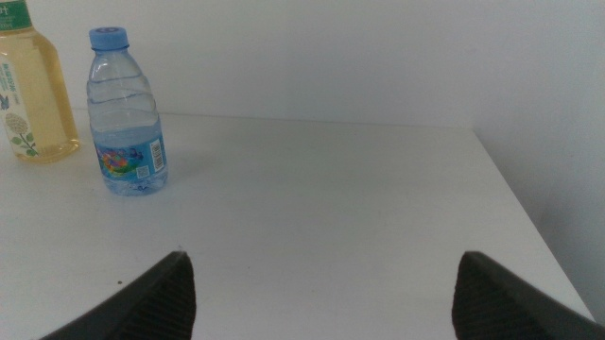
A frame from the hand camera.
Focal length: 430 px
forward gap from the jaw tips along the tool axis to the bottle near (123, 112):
294 millimetres
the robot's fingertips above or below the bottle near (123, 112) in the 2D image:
Below
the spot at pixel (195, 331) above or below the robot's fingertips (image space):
Below
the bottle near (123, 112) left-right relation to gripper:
Left
